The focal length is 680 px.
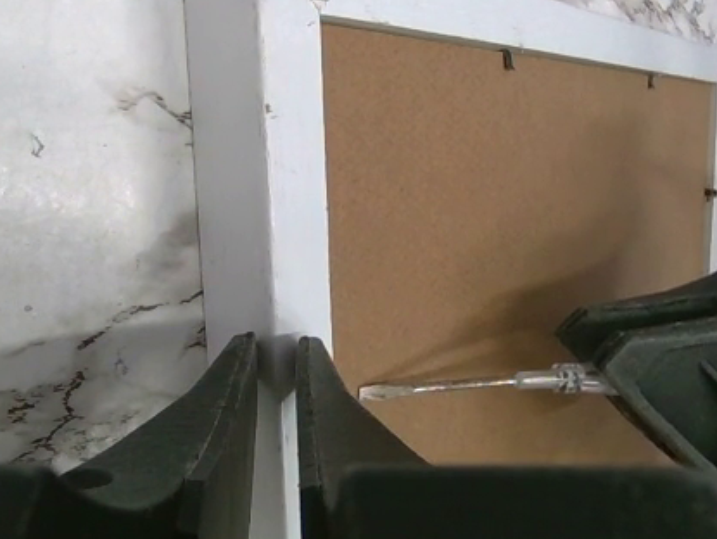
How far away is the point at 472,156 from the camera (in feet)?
0.670

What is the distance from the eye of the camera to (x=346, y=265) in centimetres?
16.6

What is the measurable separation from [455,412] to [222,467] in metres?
0.135

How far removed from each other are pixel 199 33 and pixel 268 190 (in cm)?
3.9

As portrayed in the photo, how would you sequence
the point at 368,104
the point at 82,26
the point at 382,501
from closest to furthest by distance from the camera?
the point at 382,501
the point at 82,26
the point at 368,104

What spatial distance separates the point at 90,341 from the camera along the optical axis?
0.139m

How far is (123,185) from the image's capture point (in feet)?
0.464

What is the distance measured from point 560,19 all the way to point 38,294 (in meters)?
0.188

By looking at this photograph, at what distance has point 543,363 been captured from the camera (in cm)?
25.6

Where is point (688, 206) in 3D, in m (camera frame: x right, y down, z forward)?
(0.179, -0.034, 0.381)

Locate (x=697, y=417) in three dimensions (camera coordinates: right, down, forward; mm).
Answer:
(105, 46, 218)

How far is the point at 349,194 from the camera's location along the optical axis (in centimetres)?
16.5

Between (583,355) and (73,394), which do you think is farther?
(583,355)

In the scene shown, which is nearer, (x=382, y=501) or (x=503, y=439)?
(x=382, y=501)

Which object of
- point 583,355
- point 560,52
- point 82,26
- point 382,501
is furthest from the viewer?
point 560,52

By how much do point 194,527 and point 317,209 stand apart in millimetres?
92

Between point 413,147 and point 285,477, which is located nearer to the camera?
point 285,477

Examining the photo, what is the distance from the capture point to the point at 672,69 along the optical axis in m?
0.327

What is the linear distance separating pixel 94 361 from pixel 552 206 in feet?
0.561

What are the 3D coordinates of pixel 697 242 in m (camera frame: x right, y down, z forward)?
(0.193, -0.015, 0.400)

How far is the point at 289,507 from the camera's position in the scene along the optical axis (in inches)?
5.98

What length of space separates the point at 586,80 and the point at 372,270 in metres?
0.136

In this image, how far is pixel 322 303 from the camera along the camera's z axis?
154mm
